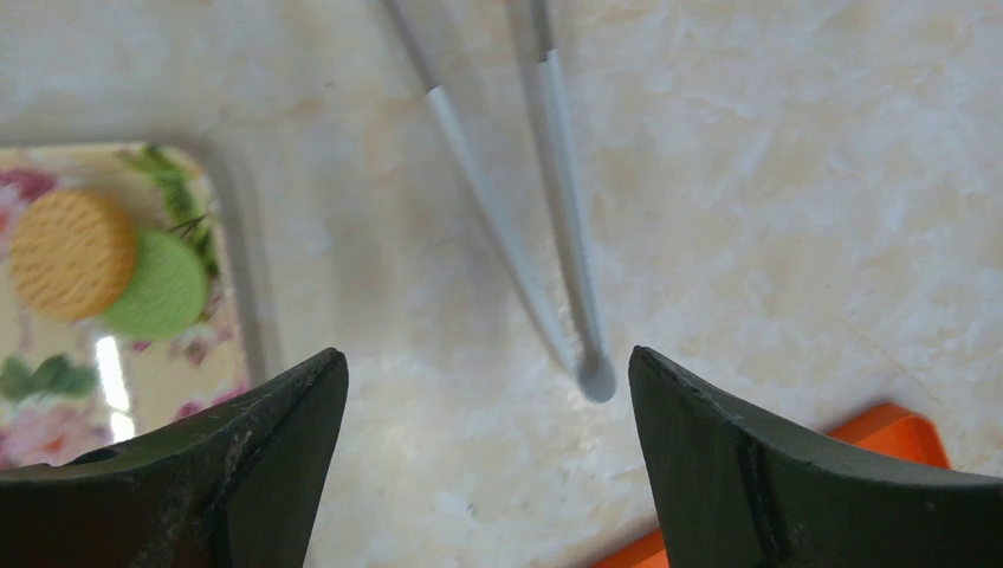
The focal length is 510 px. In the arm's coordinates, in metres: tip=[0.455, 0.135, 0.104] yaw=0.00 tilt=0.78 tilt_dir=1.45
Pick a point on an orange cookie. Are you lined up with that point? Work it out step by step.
Orange cookie: pixel (75, 231)
Where the gripper would land if it went straight down: (470, 315)
Error right in the picture ~ -0.147 m
Error up in the picture ~ 0.037 m
Picture right, in the arm's axes = (cos(yaw), sin(yaw)) = (cos(0.00), sin(0.00)) = (1.000, 0.000)
Picture up, in the arm's axes = (-sin(yaw), cos(yaw)) = (0.000, 1.000)
Move = error right * picture right + error up * picture up = -0.147 * (1.000, 0.000) + 0.037 * (0.000, 1.000) = (-0.147, 0.037) m
New position = tip + move = (0.455, 0.135) + (-0.147, 0.037) = (0.308, 0.172) m
Length of the move = sqrt((-0.147)**2 + 0.037**2) = 0.152 m
Lined up (within 0.02 m)? 0.152 >= 0.02, so no
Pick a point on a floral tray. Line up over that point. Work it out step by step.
Floral tray: pixel (95, 387)
Where the gripper would land if it went straight down: (470, 315)
Error right in the picture ~ -0.157 m
Error up in the picture ~ -0.027 m
Picture right, in the arm's axes = (cos(yaw), sin(yaw)) = (cos(0.00), sin(0.00)) = (1.000, 0.000)
Picture up, in the arm's axes = (-sin(yaw), cos(yaw)) = (0.000, 1.000)
Move = error right * picture right + error up * picture up = -0.157 * (1.000, 0.000) + (-0.027) * (0.000, 1.000) = (-0.157, -0.027) m
New position = tip + move = (0.455, 0.135) + (-0.157, -0.027) = (0.298, 0.108) m
Length of the move = sqrt((-0.157)**2 + (-0.027)**2) = 0.159 m
Lined up to begin with (within 0.02 m)? 0.159 >= 0.02, so no
